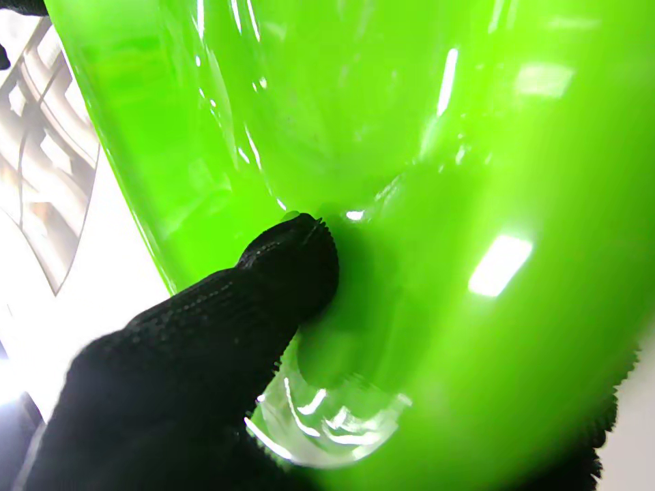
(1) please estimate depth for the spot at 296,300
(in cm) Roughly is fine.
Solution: 8 cm.
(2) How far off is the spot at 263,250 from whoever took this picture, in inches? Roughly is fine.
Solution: 3 in.
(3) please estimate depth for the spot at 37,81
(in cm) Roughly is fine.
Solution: 68 cm.
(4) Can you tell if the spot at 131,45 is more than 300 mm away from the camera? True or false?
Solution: False.
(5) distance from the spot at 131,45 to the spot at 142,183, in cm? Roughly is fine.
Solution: 5 cm.
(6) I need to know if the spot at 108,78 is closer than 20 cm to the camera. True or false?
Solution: True.
